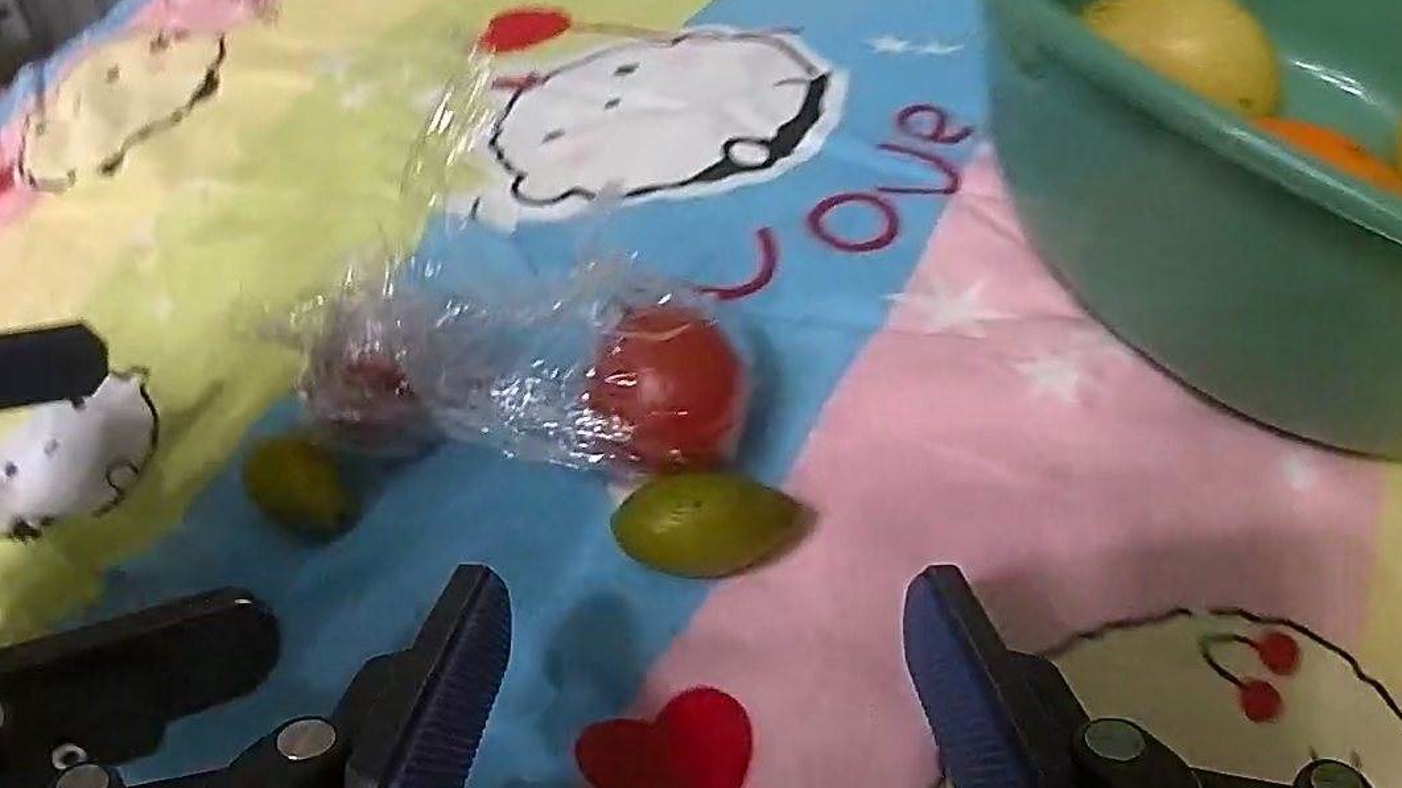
The span of the yellow-green fruit at pixel column 684, row 525 along its longest direction is 3.4 centimetres.
The real width of the yellow-green fruit at pixel column 684, row 525 is roughly 1.8 centimetres.
The green bowl is at a depth of 10.7 centimetres.
When the yellow lemon at pixel column 1175, row 25 and the yellow-green fruit at pixel column 684, row 525 are compared by camera distance, the farther is the yellow lemon.
